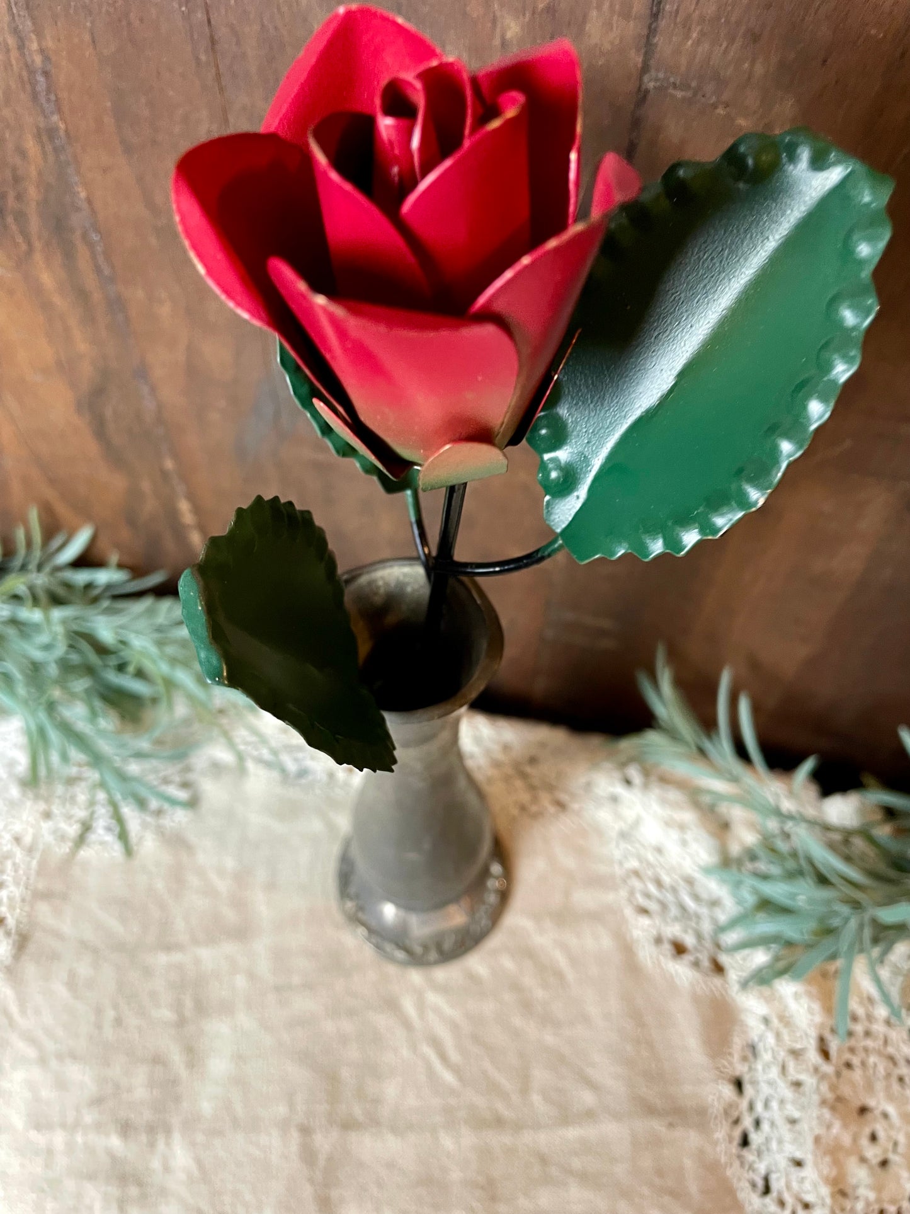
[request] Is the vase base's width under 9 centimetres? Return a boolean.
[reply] true
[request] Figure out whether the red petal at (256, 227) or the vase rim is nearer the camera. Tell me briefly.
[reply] The red petal is the nearer one.
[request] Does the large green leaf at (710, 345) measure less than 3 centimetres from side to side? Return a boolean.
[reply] false
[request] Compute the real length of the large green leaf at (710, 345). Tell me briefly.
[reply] That's around 9.2 centimetres.
